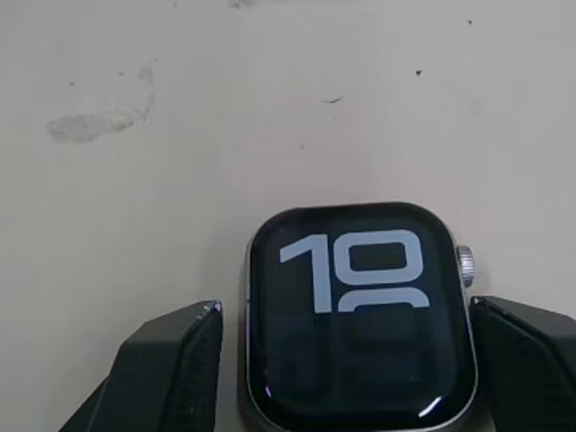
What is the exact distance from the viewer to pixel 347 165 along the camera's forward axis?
131 mm

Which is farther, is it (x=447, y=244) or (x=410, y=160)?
(x=410, y=160)

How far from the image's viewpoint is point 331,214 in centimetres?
10.3

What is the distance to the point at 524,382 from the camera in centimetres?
7.9

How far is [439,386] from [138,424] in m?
0.04

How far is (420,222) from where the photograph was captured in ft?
0.33

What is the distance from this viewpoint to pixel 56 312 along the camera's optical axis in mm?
116

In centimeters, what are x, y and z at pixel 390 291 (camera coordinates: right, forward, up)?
(1.6, 9.5, -1.2)

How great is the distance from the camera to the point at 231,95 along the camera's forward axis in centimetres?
14.5

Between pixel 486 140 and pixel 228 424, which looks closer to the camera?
pixel 228 424

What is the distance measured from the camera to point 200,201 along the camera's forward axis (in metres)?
0.13

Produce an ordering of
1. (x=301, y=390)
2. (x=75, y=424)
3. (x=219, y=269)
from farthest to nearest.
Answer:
1. (x=219, y=269)
2. (x=301, y=390)
3. (x=75, y=424)

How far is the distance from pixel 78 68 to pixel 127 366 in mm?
103

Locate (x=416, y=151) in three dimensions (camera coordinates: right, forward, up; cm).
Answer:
(2.7, 13.2, 1.3)

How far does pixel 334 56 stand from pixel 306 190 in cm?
4.0

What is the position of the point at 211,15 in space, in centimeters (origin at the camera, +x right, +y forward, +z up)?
(-1.9, 16.2, 5.0)

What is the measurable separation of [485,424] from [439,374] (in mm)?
20

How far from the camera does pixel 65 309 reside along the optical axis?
4.57 inches

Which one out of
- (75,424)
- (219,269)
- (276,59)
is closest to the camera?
(75,424)

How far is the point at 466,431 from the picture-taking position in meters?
0.10

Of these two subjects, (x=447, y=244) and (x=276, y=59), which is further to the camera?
(x=276, y=59)
